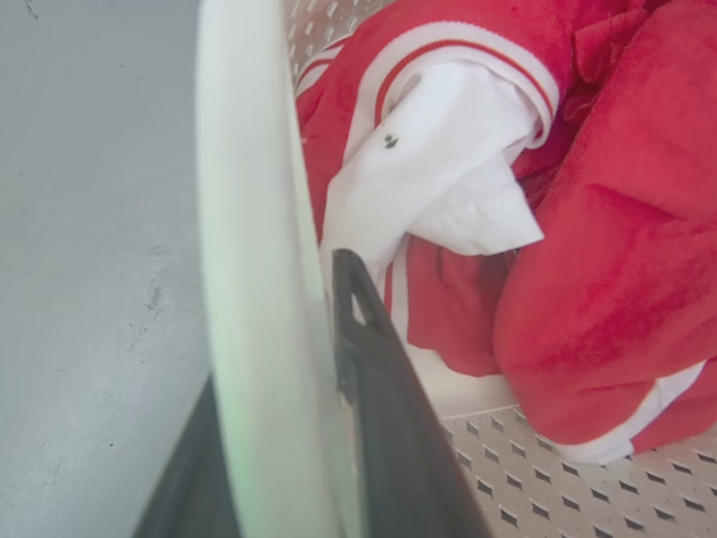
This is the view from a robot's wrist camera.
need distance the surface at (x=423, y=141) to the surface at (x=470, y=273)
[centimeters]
7.6
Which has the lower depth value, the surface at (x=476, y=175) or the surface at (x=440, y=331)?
surface at (x=476, y=175)
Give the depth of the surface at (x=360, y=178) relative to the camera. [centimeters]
15.2
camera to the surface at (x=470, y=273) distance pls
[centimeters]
20.7
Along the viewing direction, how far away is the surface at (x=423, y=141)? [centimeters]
15.0
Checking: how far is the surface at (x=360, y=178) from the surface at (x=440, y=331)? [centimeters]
9.7
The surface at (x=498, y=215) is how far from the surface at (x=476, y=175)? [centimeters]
1.5
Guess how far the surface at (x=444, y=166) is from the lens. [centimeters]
15.1
